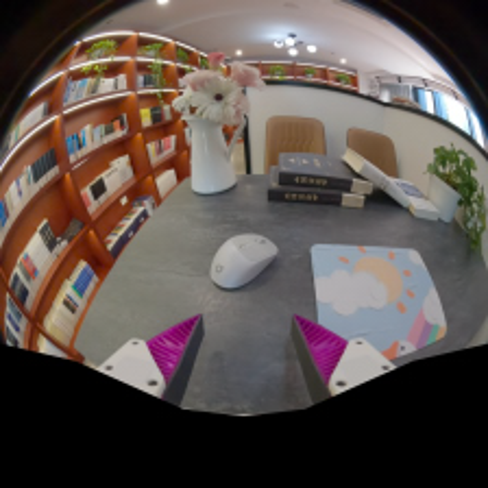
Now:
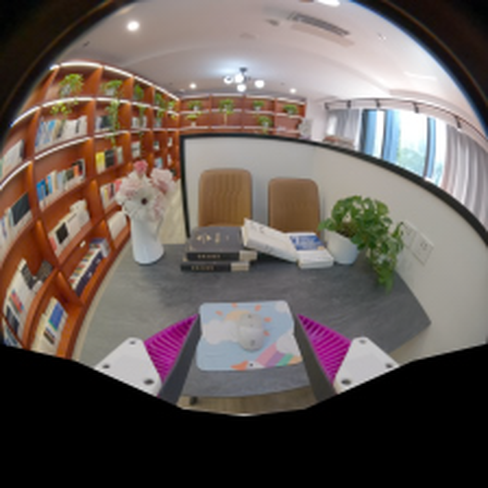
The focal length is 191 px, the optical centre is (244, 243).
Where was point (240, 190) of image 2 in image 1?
[313, 140]
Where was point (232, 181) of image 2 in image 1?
[303, 129]
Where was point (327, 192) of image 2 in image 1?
[402, 153]
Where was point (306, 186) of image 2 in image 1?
[383, 141]
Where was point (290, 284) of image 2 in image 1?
[412, 231]
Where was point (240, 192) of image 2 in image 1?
[313, 142]
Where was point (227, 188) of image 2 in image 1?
[298, 136]
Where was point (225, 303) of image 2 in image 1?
[348, 246]
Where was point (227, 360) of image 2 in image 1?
[371, 343]
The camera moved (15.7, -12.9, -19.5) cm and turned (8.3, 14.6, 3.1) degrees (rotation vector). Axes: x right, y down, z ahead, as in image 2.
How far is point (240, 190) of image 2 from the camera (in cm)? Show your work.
In image 1: (313, 140)
Lens distortion: too large to triangulate
Estimated depth ≈ 144.5 cm
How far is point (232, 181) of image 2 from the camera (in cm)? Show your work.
In image 1: (303, 129)
Lens distortion: too large to triangulate
Estimated depth ≈ 141.7 cm
